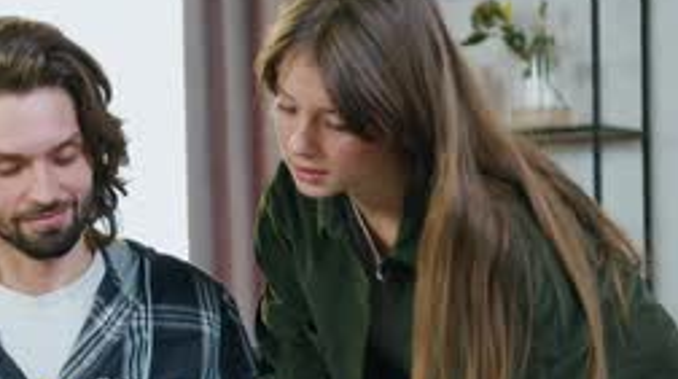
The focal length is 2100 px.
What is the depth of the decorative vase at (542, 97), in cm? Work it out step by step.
Endpoints: (536, 59), (536, 127)
Actual size ≈ 15.7 cm
Size in pixels = 127 - 59 = 68 px
Distance from the camera = focal length * actual size / size in pixels = 2100 * 15.7 / 68 = 484.9 cm
